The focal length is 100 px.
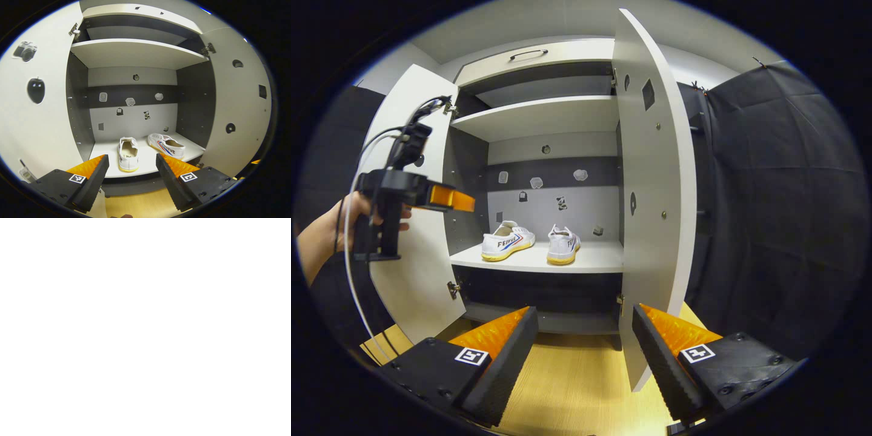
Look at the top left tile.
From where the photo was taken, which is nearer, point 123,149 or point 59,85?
point 59,85

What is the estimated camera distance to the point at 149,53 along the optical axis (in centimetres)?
30.8

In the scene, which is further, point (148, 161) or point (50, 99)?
point (148, 161)

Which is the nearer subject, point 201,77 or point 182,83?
point 201,77

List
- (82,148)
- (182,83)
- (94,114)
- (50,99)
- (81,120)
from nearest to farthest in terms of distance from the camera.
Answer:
(50,99) < (82,148) < (81,120) < (94,114) < (182,83)

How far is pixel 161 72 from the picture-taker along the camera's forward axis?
50.1 cm

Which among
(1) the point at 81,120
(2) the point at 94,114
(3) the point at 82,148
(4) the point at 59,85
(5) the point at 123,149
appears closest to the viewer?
(4) the point at 59,85

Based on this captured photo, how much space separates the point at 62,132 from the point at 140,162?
11.17 inches

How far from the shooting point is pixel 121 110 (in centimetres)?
45.3

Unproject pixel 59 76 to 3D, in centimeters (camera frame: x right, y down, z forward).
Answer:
(-16.0, -7.3, 11.9)

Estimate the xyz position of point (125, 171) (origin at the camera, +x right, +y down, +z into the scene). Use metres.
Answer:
(-0.052, 0.221, 0.241)

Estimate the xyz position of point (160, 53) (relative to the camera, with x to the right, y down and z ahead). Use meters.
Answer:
(0.064, -0.233, 0.306)

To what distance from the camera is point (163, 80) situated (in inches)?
20.13

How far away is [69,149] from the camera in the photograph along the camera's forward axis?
0.447ft

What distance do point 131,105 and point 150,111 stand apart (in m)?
0.11

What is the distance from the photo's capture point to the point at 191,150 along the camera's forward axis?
355 millimetres

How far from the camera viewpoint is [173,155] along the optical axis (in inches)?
11.80

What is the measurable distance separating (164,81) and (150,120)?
0.26 m

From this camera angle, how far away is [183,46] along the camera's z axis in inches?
15.64

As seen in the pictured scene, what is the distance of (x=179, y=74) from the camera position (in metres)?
0.51

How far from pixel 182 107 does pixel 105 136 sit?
446 millimetres

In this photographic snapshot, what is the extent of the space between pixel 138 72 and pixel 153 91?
5.31 inches

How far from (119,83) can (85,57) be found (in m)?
0.21
